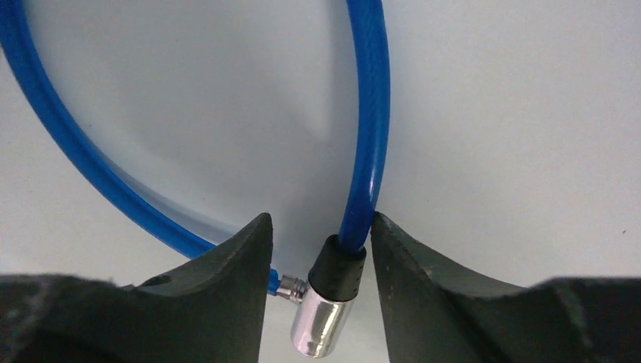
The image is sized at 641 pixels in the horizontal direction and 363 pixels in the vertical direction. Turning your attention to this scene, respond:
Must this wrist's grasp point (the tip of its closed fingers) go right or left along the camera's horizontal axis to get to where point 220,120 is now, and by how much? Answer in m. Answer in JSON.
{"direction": "left", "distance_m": 0.048}

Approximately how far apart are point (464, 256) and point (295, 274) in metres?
0.08

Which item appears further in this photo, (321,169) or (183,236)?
(183,236)

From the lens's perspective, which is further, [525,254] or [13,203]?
[13,203]

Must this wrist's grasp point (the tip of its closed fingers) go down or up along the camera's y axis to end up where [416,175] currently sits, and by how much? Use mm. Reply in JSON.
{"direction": "up", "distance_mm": 20}

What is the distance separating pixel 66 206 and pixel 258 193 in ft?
0.42

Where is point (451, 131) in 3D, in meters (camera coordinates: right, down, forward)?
(0.052, -0.021, 0.130)

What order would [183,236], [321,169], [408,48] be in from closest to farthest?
[408,48] → [321,169] → [183,236]

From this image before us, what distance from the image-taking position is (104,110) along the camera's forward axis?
16.5cm

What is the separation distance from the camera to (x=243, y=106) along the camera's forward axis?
0.15m

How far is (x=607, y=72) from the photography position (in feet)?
0.37

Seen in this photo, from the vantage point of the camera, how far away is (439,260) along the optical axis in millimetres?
92

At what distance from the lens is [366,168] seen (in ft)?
0.42

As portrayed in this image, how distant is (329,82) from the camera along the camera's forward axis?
0.14 meters

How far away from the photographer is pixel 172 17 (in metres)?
0.14

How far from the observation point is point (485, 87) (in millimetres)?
122

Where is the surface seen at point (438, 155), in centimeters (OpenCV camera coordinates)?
(4.8, -1.1, 13.5)

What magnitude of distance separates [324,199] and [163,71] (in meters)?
0.10

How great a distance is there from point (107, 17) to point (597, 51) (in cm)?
19.9

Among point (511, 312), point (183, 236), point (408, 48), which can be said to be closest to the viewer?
point (511, 312)

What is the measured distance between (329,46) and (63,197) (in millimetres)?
183

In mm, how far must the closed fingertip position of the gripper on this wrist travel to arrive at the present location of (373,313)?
61

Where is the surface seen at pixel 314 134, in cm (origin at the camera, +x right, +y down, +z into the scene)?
(-0.4, -2.1, 14.4)

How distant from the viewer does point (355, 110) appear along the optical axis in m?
0.14

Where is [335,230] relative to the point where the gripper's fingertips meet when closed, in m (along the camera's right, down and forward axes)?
(0.007, 0.006, 0.008)

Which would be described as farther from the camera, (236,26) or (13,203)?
(13,203)
